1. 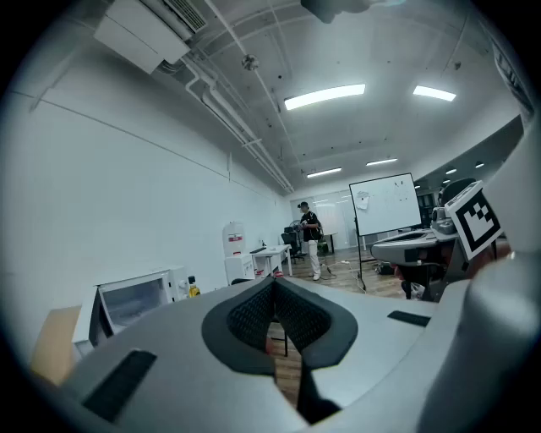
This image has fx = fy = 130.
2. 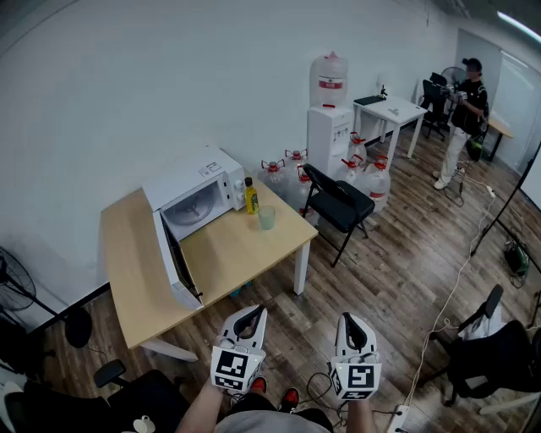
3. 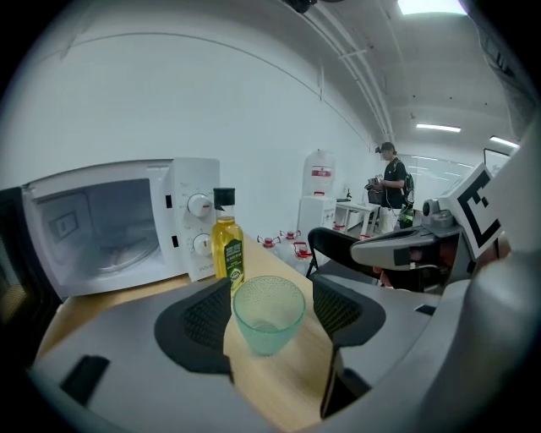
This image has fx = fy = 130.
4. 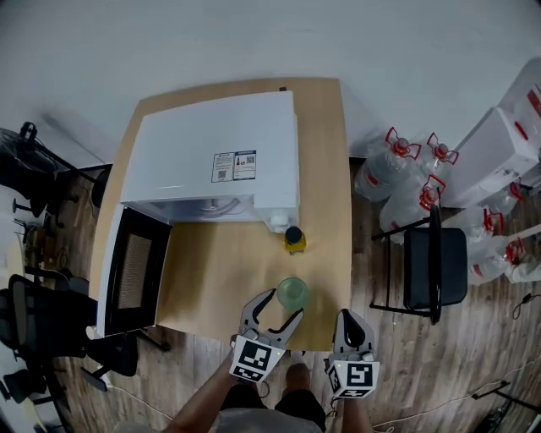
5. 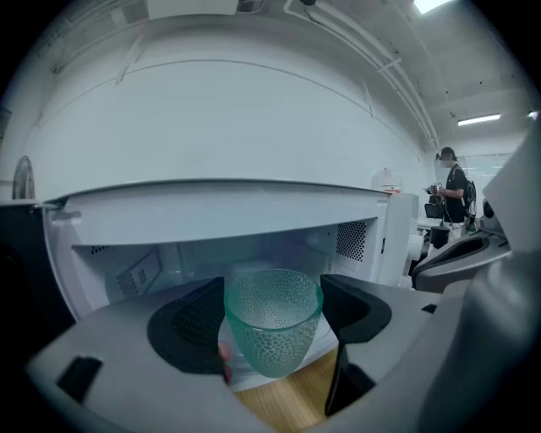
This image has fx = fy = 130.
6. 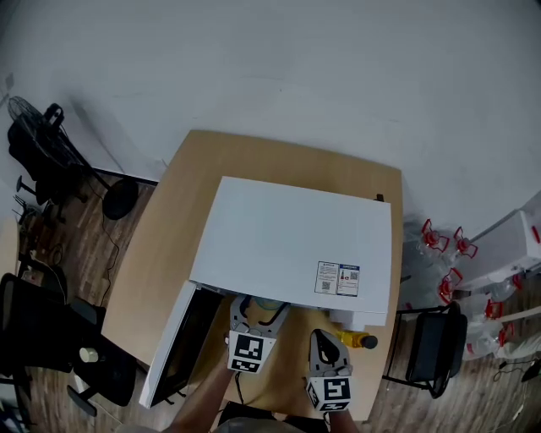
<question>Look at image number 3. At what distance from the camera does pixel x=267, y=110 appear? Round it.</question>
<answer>89 centimeters</answer>
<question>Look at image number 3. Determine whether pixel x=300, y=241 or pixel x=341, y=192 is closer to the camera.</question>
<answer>pixel x=300, y=241</answer>
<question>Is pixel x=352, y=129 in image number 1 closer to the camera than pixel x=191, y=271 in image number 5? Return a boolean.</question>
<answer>false</answer>
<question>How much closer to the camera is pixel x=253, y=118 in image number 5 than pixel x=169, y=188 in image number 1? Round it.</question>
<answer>45 centimeters</answer>
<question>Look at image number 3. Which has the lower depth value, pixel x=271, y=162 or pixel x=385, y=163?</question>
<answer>pixel x=271, y=162</answer>
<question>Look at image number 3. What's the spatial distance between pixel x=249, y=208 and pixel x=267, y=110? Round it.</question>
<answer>83 centimeters</answer>
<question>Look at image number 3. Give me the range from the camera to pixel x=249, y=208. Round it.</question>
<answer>101 centimeters</answer>
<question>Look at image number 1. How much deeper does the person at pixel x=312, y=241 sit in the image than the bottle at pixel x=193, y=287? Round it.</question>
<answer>210 centimeters</answer>
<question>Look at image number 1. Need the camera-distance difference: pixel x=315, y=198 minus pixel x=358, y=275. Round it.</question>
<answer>302 centimeters</answer>
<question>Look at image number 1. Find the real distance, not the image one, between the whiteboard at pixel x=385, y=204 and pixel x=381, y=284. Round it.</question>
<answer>132 centimeters</answer>
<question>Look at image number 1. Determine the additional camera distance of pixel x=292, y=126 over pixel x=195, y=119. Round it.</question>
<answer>146 centimeters</answer>
